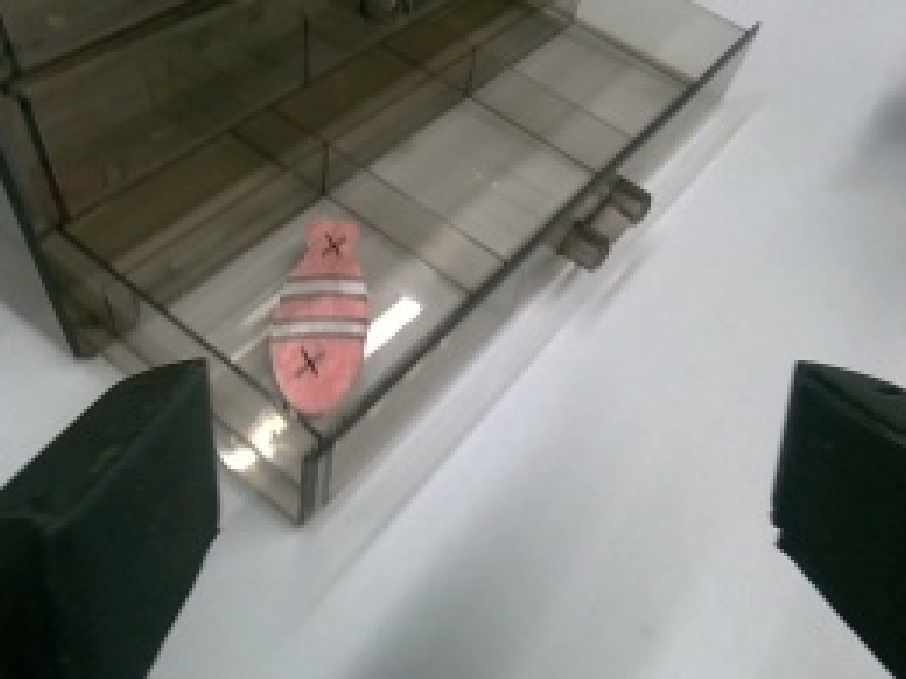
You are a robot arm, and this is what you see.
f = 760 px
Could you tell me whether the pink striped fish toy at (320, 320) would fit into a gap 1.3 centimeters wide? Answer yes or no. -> no
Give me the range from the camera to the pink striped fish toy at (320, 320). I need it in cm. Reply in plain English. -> It's roughly 18.7 centimeters from the lens.
